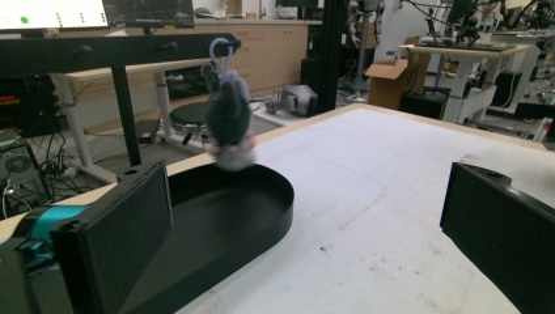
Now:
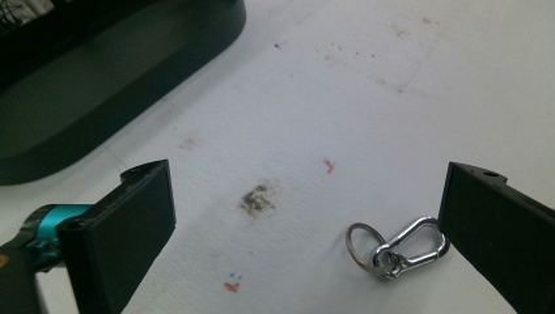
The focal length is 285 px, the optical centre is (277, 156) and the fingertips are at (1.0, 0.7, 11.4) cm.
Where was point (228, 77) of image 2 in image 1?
[276, 277]
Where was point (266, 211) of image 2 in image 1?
out of view
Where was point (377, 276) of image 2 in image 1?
out of view
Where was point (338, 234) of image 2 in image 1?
out of view
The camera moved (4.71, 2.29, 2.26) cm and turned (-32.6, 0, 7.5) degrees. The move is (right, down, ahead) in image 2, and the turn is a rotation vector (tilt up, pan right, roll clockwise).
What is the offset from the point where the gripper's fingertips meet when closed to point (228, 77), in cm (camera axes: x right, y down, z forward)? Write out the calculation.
In image 1: (276, 277)
Lens distortion: small
With the camera's turn undone = (276, 277) rotated by (32.6, 0, -7.5) degrees = (280, 107)
Parallax in x = 280 - 228 = 52 px
Pixels from centre = 280 - 277 = 3 px
Depth = (focal length * move right - pixels from centre * move ahead) / parallax = (285 * 4.71 - 3 * 2.26) / 52 = (1342.35 - 6.78) / 52 = 1335.57 / 52 = 25.7 cm
Right of the camera = (x - centre x) * depth / focal length = (228 - 277) * 25.7 / 285 = -4.4 cm
Down from the camera = (y - centre y) * depth / focal length = (77 - 156) * 25.7 / 285 = -7.1 cm
From the fingertips = (right, down, depth) - fingertips = (-4.4, -7.1, 25.7) - (1.0, 0.7, 11.4) = (-5.4, -7.8, 14.3) cm
Would the fingertips close on that exact spot? no
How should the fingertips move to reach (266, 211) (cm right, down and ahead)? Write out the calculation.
In image 1: out of view, so can't triangulate
Estimated depth ~ 18.6 cm
Right of the camera = (x - centre x) * depth / focal length = (266 - 277) * 18.6 / 285 = -0.7 cm
Down from the camera = (y - centre y) * depth / focal length = (211 - 156) * 18.6 / 285 = 3.6 cm
From the fingertips = (right, down, depth) - fingertips = (-0.7, 3.6, 18.6) - (1.0, 0.7, 11.4) = (-1.7, 2.9, 7.2) cm
Would the fingertips close on that exact spot? no
